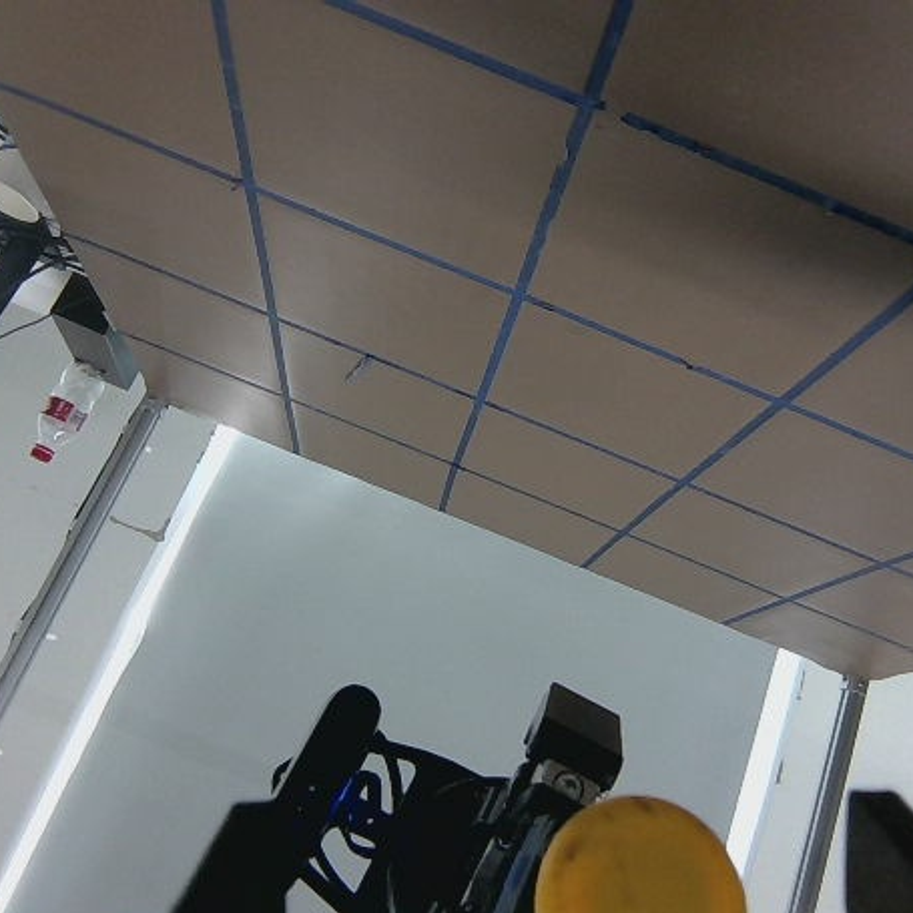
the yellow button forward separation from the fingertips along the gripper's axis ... 1.5cm
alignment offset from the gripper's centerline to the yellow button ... 1.6cm to the right; 1.9cm down
